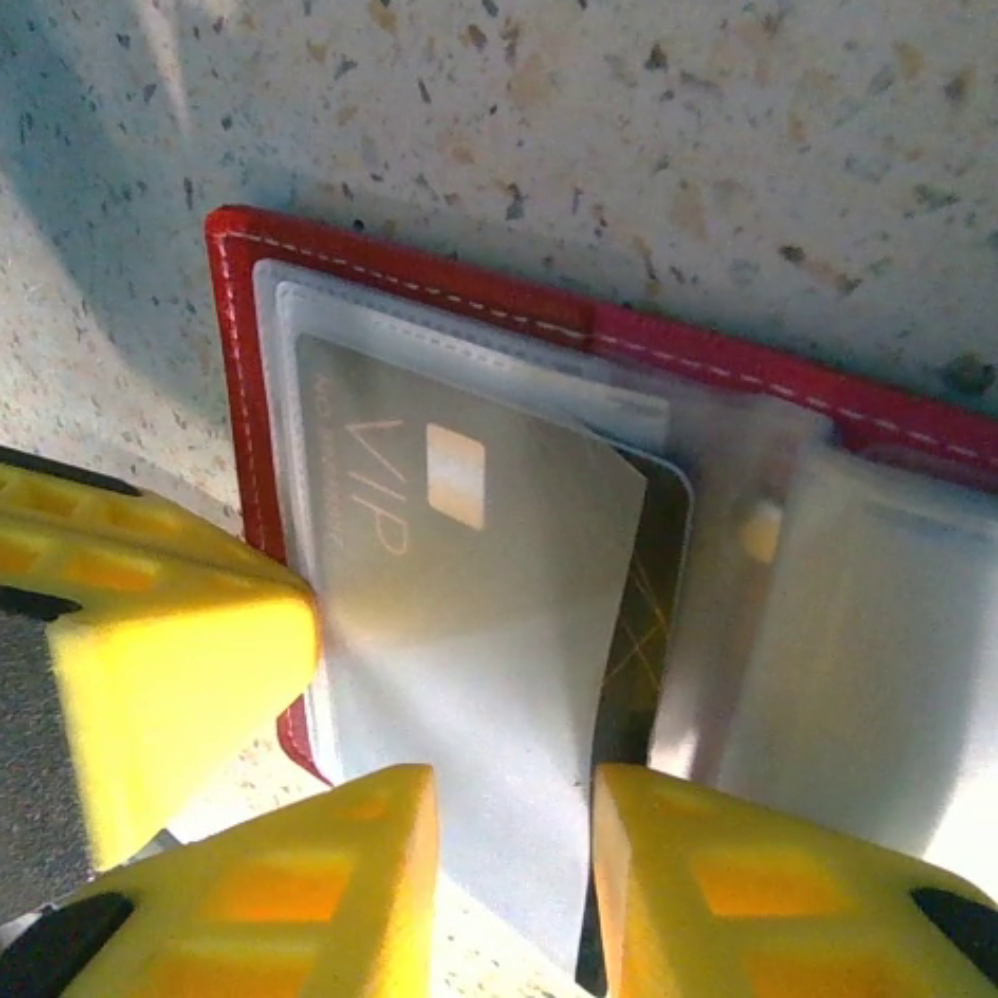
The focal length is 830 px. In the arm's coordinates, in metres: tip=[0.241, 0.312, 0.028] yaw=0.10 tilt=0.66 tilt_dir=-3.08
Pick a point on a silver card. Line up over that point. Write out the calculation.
Silver card: at (455, 618)
Where the gripper would land: (555, 765)
Gap right in the image: about -0.015 m
Gap up in the image: about 0.016 m
Image right, in the arm's axes = (cos(yaw), sin(yaw)) = (cos(0.10), sin(0.10)) = (0.995, 0.100)
Image up, in the arm's axes = (-sin(yaw), cos(yaw)) = (-0.100, 0.995)
Move = gap right * image right + gap up * image up = -0.015 * (0.995, 0.100) + 0.016 * (-0.100, 0.995) = (-0.017, 0.014) m
New position = tip + move = (0.241, 0.312) + (-0.017, 0.014) = (0.224, 0.326) m
Distance to move = sqrt((-0.017)^2 + 0.014^2) = 0.022 m
Already lined up (within 0.02 m)? 0.022 >= 0.02, so no
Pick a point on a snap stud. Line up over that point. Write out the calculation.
Snap stud: at (755, 529)
Where the gripper would land: (555, 765)
Gap right in the image: about 0.020 m
Gap up in the image: about 0.038 m
Image right, in the arm's axes = (cos(yaw), sin(yaw)) = (cos(0.10), sin(0.10)) = (0.995, 0.100)
Image up, in the arm's axes = (-sin(yaw), cos(yaw)) = (-0.100, 0.995)
Move = gap right * image right + gap up * image up = 0.020 * (0.995, 0.100) + 0.038 * (-0.100, 0.995) = (0.016, 0.040) m
New position = tip + move = (0.241, 0.312) + (0.016, 0.040) = (0.257, 0.352) m
Distance to move = sqrt(0.016^2 + 0.040^2) = 0.043 m
Already lined up (within 0.02 m)? 0.043 >= 0.02, so no
